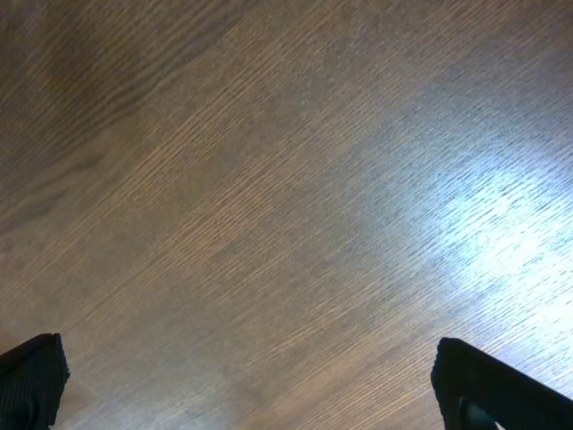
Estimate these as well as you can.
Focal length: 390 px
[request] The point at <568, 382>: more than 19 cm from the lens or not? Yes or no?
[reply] yes
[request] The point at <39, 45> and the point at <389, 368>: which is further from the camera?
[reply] It would be the point at <389, 368>.
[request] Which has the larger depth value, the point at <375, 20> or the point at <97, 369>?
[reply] It's the point at <97, 369>.
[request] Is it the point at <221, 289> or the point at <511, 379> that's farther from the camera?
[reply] I think the point at <221, 289>.
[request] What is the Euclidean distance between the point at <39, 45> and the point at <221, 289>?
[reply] Estimated: 19 cm.
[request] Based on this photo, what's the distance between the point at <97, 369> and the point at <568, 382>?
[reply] Just about 36 cm.
